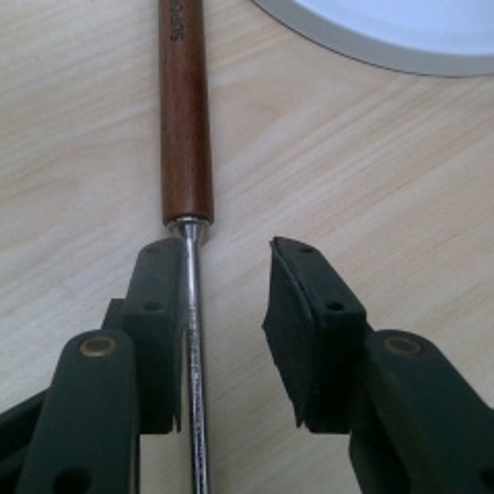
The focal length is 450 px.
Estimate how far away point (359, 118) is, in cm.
17.6
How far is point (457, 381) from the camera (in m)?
0.063
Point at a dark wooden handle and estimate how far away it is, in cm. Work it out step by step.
Pixel: (188, 182)
Endpoints: (161, 112), (207, 110)
Size in the image = √((207 − 161)² + (112 − 110)²) = 46 px
Real size ≈ 1.6 cm
Depth = focal length × real size / size in the image = 450 × 1.6 / 46 = 15.7 cm
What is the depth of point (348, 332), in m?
0.073
